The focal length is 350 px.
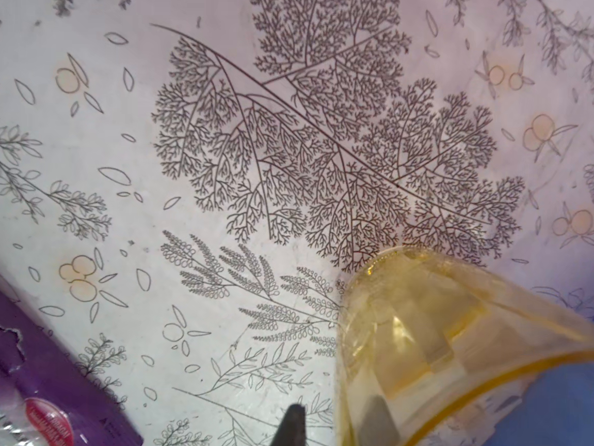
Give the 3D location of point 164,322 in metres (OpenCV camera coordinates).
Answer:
(-0.054, 0.039, 0.152)

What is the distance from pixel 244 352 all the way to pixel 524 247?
0.135 metres

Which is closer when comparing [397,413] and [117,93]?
[397,413]

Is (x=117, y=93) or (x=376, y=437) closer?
(x=376, y=437)

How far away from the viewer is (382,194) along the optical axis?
0.142m

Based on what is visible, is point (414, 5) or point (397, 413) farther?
point (414, 5)

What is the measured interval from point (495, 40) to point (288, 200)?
10.2 centimetres

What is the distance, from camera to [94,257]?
145mm

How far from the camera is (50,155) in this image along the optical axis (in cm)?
13.6

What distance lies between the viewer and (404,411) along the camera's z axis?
7.8 centimetres

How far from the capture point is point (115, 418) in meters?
0.158

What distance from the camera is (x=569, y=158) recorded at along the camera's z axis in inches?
5.51

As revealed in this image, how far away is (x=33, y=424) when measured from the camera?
14.1cm

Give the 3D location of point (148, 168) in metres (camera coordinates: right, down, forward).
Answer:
(-0.054, -0.019, 0.138)

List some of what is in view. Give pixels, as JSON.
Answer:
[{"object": "amber tumbler", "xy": [474, 355]}]

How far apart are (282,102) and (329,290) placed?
0.246 feet

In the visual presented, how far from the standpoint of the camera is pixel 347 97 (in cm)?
13.3

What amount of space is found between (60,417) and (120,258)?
0.062 metres
